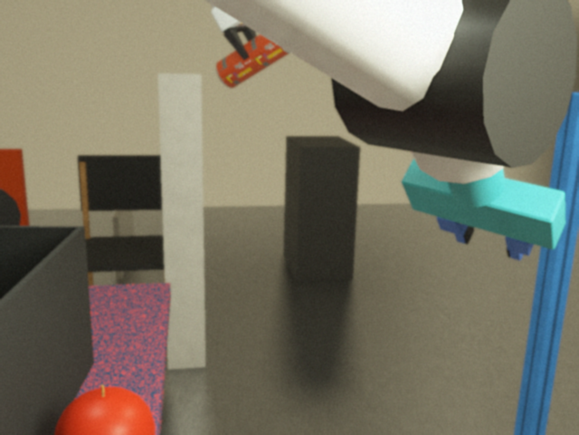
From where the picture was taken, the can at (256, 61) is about 0.98 meters away.
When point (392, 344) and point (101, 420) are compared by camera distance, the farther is point (392, 344).
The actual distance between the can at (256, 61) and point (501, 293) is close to 2.84 meters.
